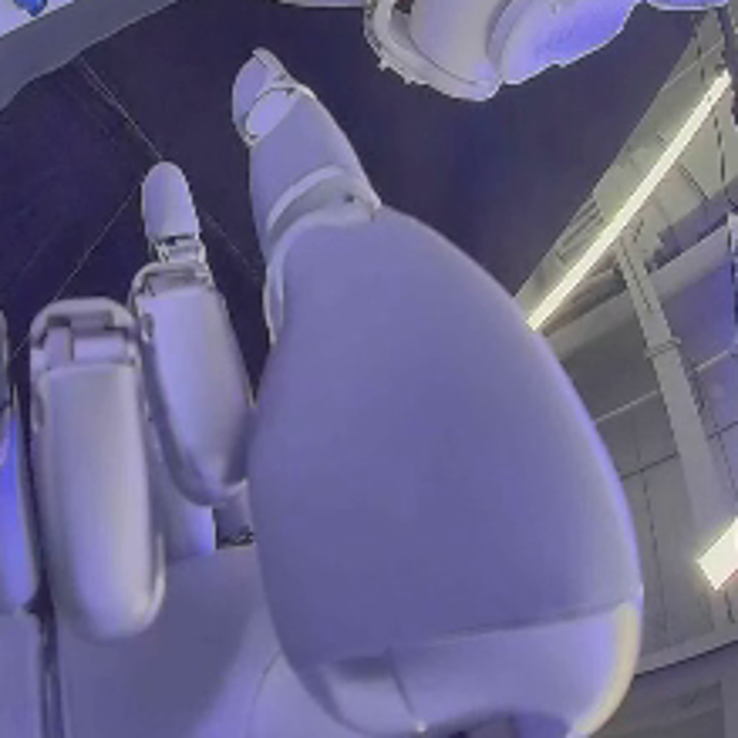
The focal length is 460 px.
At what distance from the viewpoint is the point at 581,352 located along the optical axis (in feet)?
9.525

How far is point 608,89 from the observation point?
3.951 feet

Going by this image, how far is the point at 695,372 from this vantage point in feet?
8.322

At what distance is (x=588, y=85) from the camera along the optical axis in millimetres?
1176

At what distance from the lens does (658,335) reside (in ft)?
7.779

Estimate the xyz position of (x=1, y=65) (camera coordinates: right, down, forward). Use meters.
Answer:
(-0.265, -0.170, 0.225)

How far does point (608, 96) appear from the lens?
3.976 ft

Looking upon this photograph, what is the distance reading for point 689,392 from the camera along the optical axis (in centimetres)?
213.5

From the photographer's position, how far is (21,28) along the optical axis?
21.9 cm

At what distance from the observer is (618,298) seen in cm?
275.8
